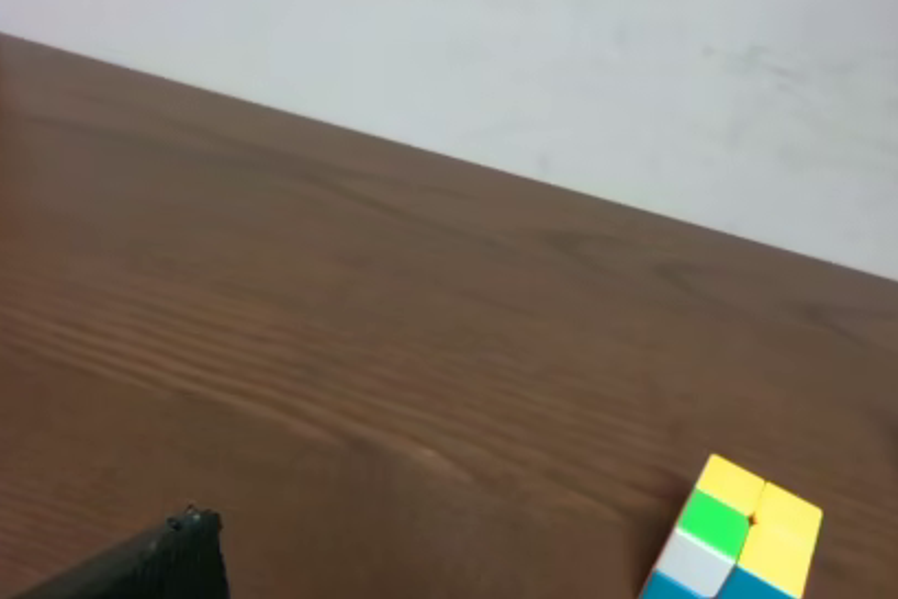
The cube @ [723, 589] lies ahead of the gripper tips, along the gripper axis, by 11.6 cm.
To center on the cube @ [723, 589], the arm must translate right.
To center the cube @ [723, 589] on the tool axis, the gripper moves 6.2 cm to the right and 13.8 cm down.
